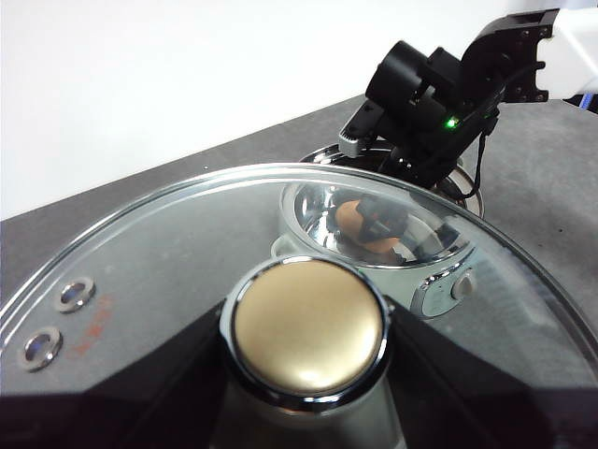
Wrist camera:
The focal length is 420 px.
**Is the lid @ x=168, y=253 less than 20 inches from the camera?**
yes

**I need to know: is the spot at pixel x=73, y=359 over 10 inches from the camera?**
no

**How far away from the viewer does the spot at pixel x=327, y=315 sit? Answer in inches.**
Depth: 4 inches.

**what is distance of the spot at pixel x=415, y=378 to the camera
Answer in inches.**
Depth: 4 inches.

**Is it the case that the spot at pixel x=553, y=166 lies farther from the camera than the knob @ x=308, y=323?**
yes

**the depth at the spot at pixel x=325, y=298? Answer in inches.**
Estimated at 4 inches.

**Length of the straight line joining the lid @ x=168, y=253 and the knob @ x=308, y=323? Answer in inches.**
Straight line: 4 inches.

